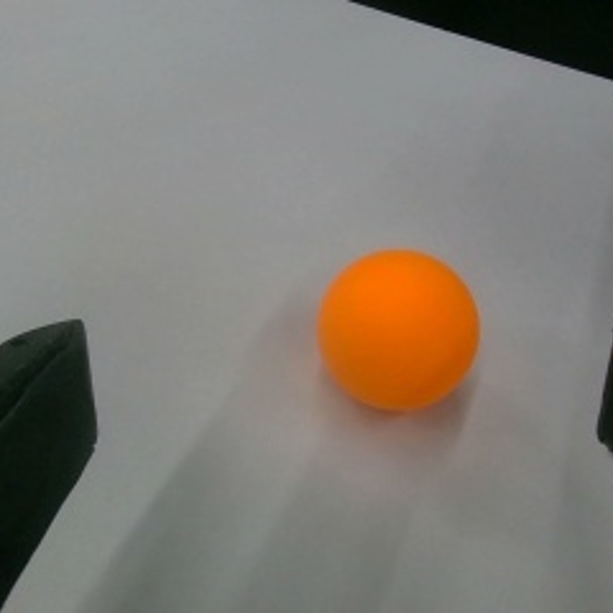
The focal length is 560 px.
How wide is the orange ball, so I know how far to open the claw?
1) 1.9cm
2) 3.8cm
2

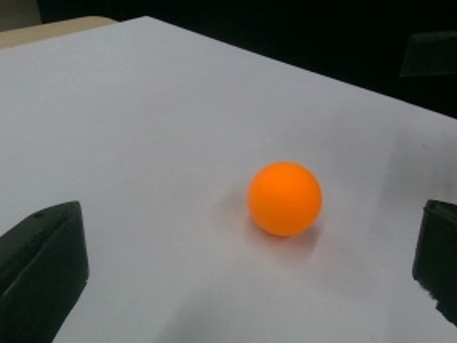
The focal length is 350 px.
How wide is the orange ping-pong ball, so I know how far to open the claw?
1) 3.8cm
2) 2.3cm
1

